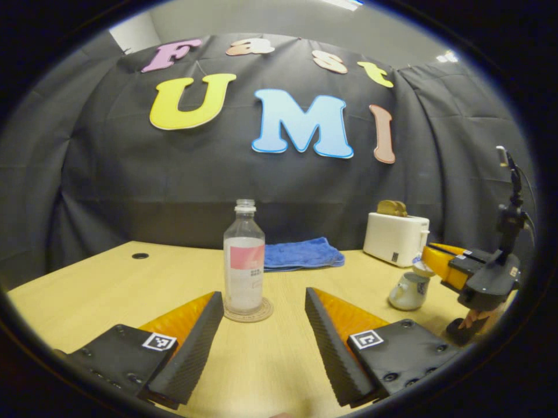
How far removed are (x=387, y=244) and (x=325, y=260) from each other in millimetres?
234

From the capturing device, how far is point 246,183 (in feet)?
2.041

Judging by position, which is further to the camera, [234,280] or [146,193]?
[146,193]

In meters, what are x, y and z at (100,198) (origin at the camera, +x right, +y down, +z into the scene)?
(-0.753, -0.056, 0.517)

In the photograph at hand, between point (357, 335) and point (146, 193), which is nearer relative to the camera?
point (357, 335)

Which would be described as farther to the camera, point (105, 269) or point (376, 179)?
point (376, 179)

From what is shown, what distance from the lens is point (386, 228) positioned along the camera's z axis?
21.87 inches

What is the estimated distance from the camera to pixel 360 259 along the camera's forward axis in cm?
58.6

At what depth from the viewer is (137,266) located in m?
0.390

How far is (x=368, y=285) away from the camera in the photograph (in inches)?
15.15

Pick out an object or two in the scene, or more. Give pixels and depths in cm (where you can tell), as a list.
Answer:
- folded blue towel (300, 254): 54.8 cm
- white toaster (396, 238): 50.1 cm
- round coaster (248, 312): 26.5 cm
- water bottle (243, 264)
- white teapot (408, 290)

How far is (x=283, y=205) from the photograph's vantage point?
64.9 centimetres

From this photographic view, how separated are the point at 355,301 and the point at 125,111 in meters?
1.126

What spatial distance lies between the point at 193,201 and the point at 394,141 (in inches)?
37.31

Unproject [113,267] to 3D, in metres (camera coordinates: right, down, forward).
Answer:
(-0.456, 0.189, 0.338)

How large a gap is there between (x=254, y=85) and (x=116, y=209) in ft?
2.681

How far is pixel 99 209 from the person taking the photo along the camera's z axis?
1.703 ft

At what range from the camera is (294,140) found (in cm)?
63.8
